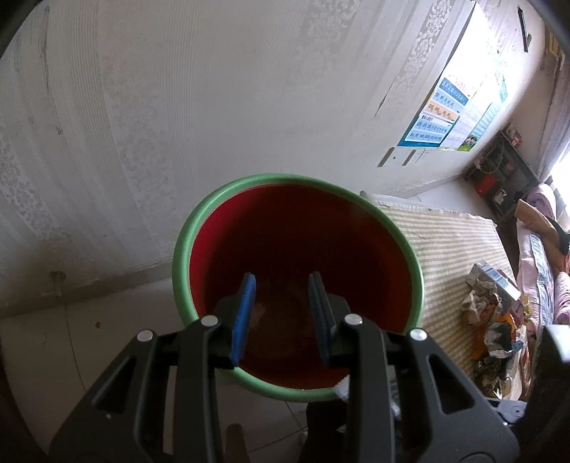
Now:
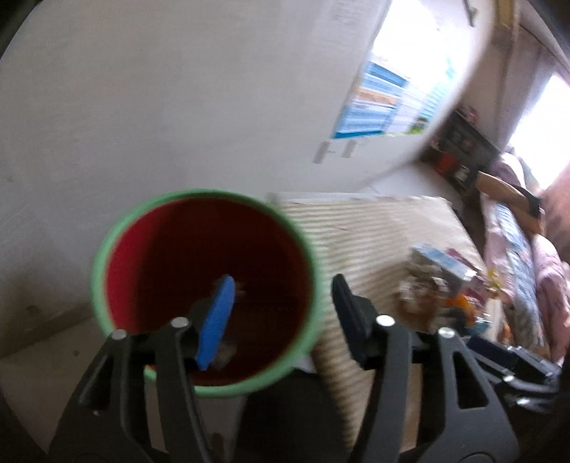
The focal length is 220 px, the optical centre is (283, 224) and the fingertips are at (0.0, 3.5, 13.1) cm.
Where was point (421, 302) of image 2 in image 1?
[481, 314]
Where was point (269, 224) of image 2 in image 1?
[365, 221]
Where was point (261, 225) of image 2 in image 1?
[353, 221]
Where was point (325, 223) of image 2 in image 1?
[408, 229]
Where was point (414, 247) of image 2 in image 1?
[476, 264]
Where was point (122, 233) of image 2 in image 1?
[213, 209]
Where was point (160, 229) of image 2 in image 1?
[249, 210]
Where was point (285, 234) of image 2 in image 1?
[385, 234]
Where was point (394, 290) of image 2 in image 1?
[460, 301]
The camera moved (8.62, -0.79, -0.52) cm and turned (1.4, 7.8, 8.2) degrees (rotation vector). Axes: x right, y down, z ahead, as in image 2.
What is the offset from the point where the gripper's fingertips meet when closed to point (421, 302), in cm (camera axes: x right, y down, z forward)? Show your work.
Match in image 1: (481, 314)
Lens distortion: too large to triangulate
Estimated depth ≈ 23.3 cm
Right of the camera ≈ 18.1 cm
Down from the camera ≈ 10.3 cm
Offset = (right, down, depth) - fingertips = (18.1, 10.3, 23.3) - (0.0, 3.5, 13.1) = (18.1, 6.8, 10.2) cm
Between the fingers? no
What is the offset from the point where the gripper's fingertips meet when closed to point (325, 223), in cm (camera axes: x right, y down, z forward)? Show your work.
Match in image 1: (408, 229)
Lens distortion: too large to triangulate
Estimated depth ≈ 32.5 cm
Right of the camera = (x - centre x) * depth / focal length = (325 - 283) * 32.5 / 220 = 6.2 cm
Down from the camera = (y - centre y) * depth / focal length = (223 - 224) * 32.5 / 220 = -0.1 cm
Offset = (right, down, depth) - fingertips = (6.2, -0.1, 32.5) - (0.0, 3.5, 13.1) = (6.2, -3.6, 19.4) cm
Between the fingers? no
